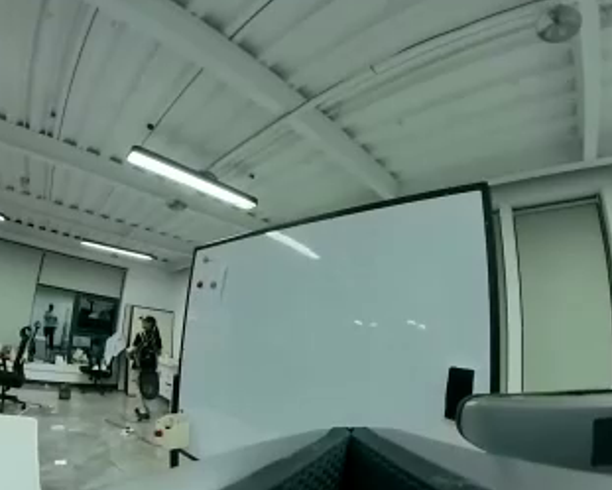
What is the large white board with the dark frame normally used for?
Writing and drawing on
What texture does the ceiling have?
The ceiling has a ribbed, corrugated texture with beams running across it.
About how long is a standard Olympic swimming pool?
50 metres
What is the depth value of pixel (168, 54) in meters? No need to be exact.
1.7
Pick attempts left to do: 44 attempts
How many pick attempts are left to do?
44 attempts
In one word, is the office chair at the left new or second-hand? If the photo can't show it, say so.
Unknown
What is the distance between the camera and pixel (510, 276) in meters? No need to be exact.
2.2
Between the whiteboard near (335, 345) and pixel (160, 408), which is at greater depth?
pixel (160, 408)
